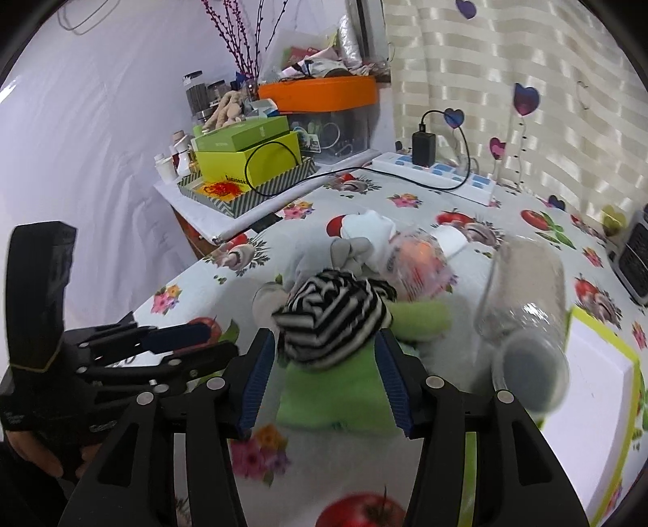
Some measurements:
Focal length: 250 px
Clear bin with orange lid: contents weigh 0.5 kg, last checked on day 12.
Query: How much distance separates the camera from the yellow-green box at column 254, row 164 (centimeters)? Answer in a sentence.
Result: Seen from the camera, the yellow-green box at column 254, row 164 lies at a depth of 44.0 cm.
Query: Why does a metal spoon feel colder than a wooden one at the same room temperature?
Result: Metal conducts heat away from your hand faster than wood does.
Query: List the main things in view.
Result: A pile of cloth items, a clear plastic container, a white tray with a yellow-green rim, stacked boxes, a power strip, an orange-lidded bin and black grippers on a patterned tablecloth.
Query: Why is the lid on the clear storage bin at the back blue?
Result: It isn't, the lid is orange.
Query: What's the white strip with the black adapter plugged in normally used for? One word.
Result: Power
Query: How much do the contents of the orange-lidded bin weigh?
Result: 0.5 kg
